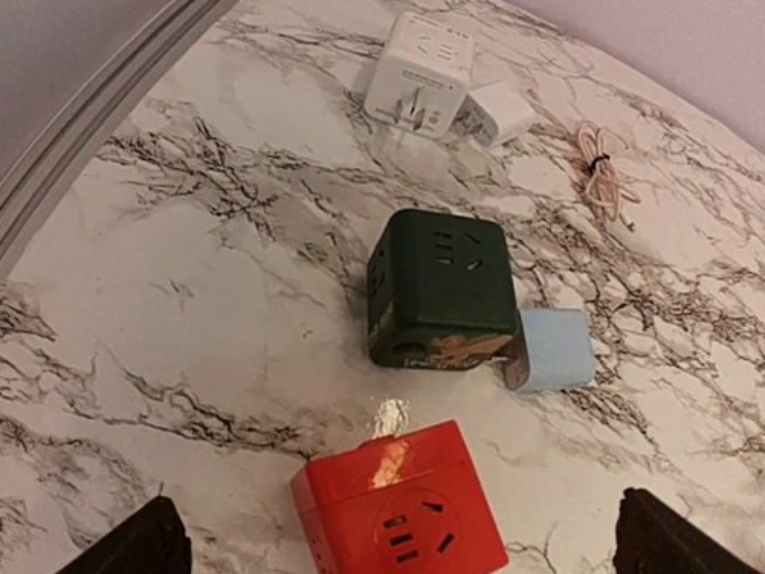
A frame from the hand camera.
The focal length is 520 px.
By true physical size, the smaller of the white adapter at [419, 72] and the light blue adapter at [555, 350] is the light blue adapter.
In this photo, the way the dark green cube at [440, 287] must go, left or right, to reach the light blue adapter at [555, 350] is right.
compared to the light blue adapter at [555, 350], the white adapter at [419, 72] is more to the left in this shot.
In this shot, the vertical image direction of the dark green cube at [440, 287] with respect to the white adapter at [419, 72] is down.
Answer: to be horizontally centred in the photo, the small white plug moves left.
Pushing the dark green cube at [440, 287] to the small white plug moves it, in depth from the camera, farther
